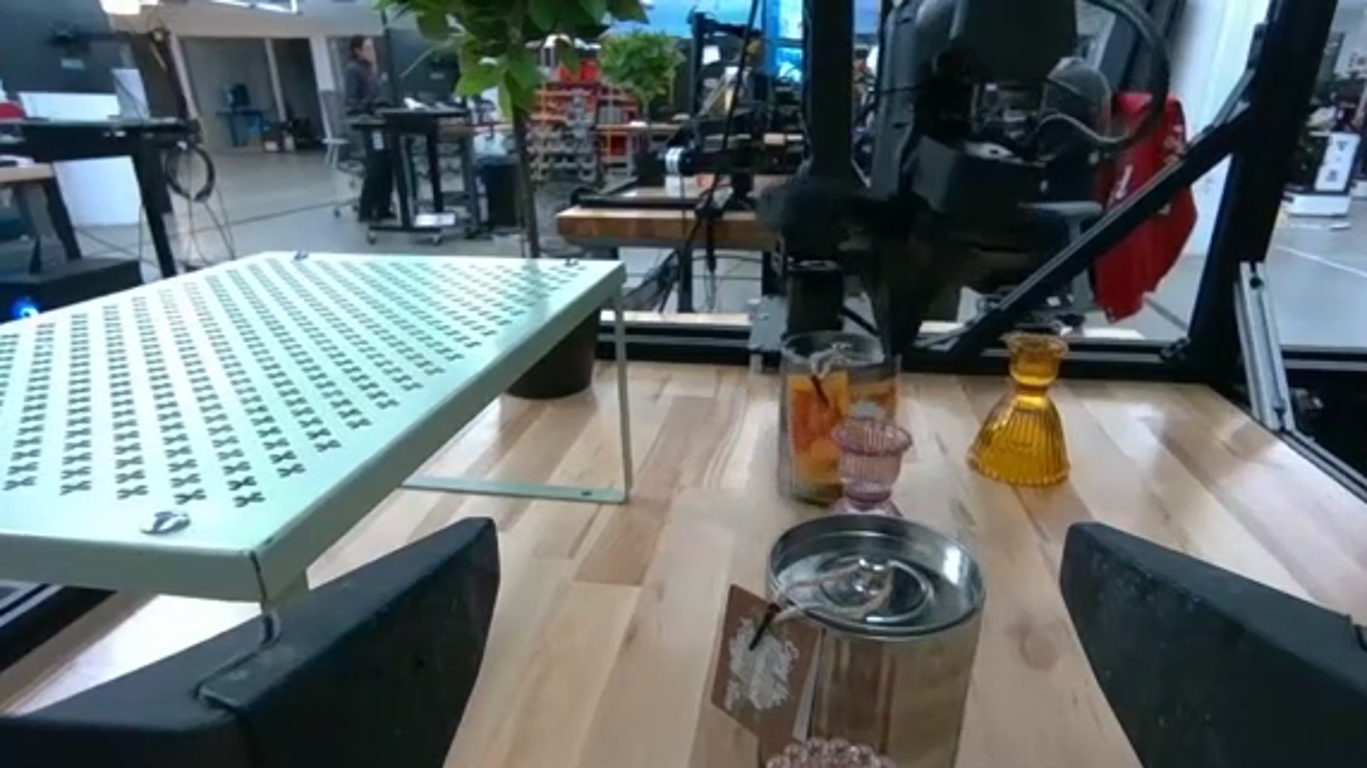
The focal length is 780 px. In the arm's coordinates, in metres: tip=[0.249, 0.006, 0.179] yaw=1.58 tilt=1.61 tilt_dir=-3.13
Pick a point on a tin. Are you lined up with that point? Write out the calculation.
Tin: pixel (870, 635)
Going straight down, the gripper lands: below the picture
Offset right in the picture ≈ 0.037 m
Offset up in the picture ≈ 0.110 m
Picture right, in the arm's axes = (cos(yaw), sin(yaw)) = (cos(1.58), sin(1.58)) = (-0.009, 1.000)
Picture up, in the arm's axes = (-sin(yaw), cos(yaw)) = (-1.000, -0.009)
Move = offset right × picture right + offset up × picture up = 0.037 × (-0.009, 1.000) + 0.110 × (-1.000, -0.009) = (-0.110, 0.036) m
New position = tip + move = (0.249, 0.006) + (-0.110, 0.036) = (0.139, 0.042) m
Distance to move = √((-0.110)² + 0.036²) = 0.116 m
Lined up (within 0.02 m)? 0.116 ≥ 0.02, so no
